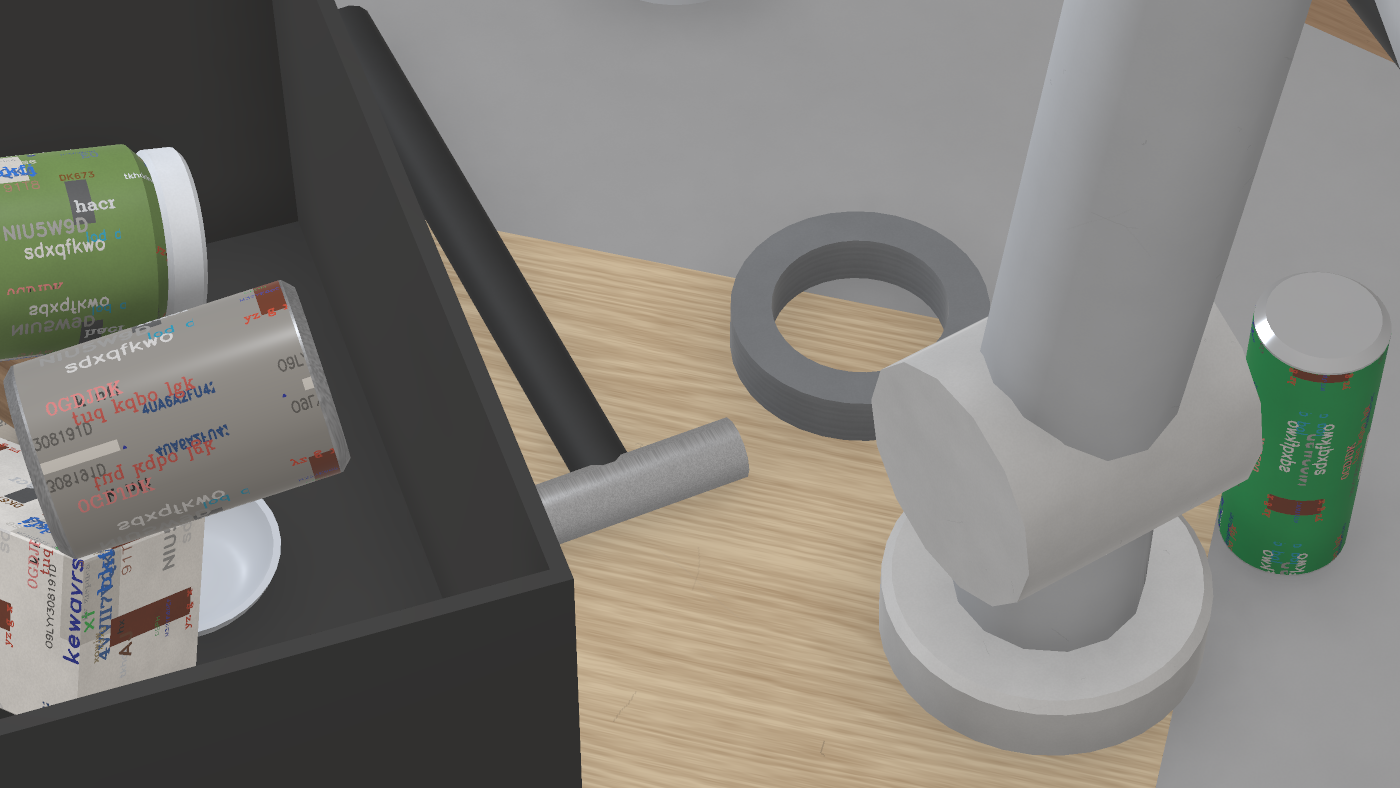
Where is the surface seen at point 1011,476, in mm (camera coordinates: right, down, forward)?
(112, 30, 1305)

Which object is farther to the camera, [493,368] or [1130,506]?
[493,368]

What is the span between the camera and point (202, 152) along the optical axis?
1.56 meters

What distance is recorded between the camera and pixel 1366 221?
5.302ft

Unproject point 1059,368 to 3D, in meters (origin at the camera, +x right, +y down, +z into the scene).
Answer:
(0.127, -0.009, 1.281)

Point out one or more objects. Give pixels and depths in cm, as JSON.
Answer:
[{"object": "jar", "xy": [95, 245], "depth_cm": 132.3}, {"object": "can", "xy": [175, 419], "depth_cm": 128.5}]

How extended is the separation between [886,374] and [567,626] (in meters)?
0.20

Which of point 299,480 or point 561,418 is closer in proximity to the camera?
point 299,480

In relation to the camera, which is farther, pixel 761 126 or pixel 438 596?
pixel 761 126

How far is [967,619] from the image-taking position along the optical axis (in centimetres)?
142.5

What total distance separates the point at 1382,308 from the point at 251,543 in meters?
0.46

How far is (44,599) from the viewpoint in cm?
133.8

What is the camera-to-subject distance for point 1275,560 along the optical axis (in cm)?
147.3

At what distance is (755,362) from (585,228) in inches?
5.02

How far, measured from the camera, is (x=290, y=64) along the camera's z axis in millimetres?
1504

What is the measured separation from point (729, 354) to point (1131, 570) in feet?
0.79

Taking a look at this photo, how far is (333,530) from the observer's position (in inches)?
58.85

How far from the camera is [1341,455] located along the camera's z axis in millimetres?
1426
